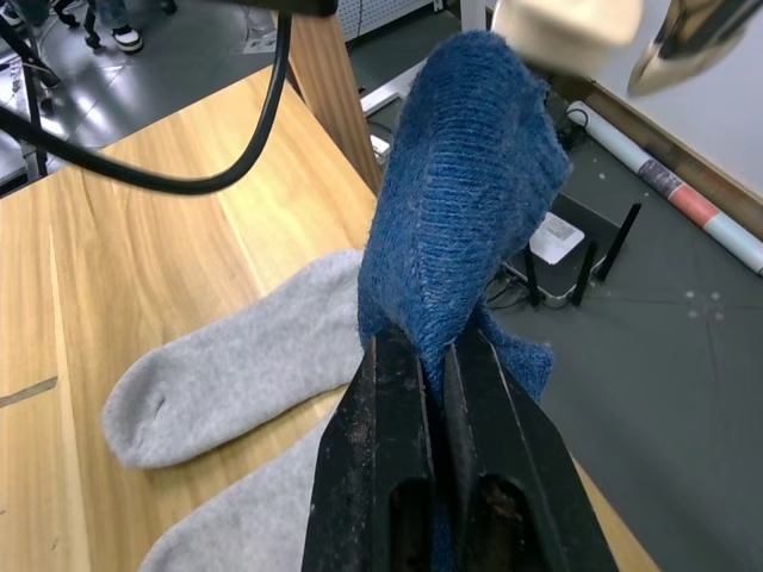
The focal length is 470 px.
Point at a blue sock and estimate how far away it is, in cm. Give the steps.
Position in the image: (478, 167)
Endpoints: (453, 339), (481, 32)
Span in pixels = √((481 − 453)² + (339 − 32)²) = 308 px
Real span ≈ 5.6 cm
Depth = focal length × real span ÷ span in pixels = 470 × 5.6 ÷ 308 = 8.5 cm
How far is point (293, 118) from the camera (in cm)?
39.9
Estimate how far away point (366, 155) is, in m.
0.45
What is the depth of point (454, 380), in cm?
7.3
